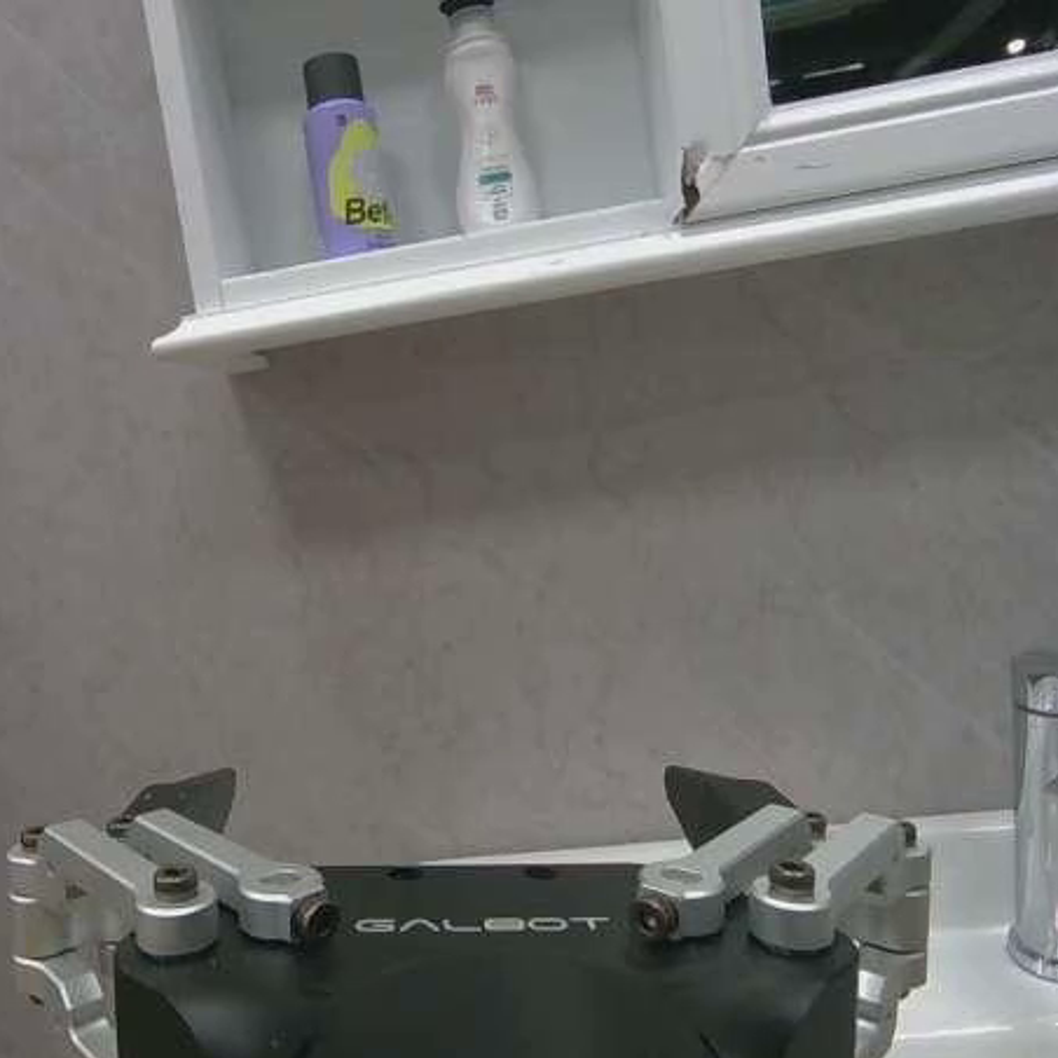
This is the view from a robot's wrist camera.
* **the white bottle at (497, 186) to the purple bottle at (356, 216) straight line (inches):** 3.3
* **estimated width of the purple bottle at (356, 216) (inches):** 1.6
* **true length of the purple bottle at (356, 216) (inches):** 4.6
